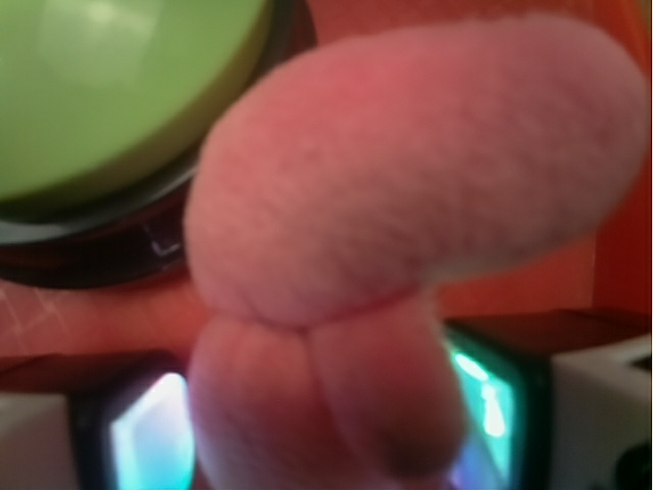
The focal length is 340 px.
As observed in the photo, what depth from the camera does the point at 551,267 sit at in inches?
2.92

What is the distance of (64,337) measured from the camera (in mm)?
59

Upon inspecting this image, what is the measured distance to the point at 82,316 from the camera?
60mm

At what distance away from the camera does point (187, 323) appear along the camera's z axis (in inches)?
2.45

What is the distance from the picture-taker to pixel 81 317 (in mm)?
60

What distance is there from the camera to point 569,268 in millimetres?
75

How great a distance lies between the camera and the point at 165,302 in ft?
0.20

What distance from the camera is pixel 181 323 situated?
0.06 meters
